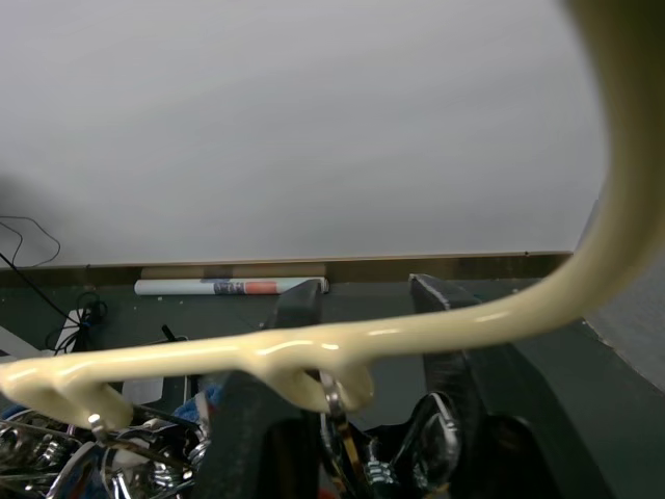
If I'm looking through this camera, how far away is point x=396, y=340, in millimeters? about 62mm
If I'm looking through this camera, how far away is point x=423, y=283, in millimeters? about 98mm
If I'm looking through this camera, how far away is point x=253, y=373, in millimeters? about 61mm
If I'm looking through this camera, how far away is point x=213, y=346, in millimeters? about 61mm
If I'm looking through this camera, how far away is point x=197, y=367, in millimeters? about 61mm
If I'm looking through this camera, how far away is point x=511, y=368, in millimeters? about 69mm
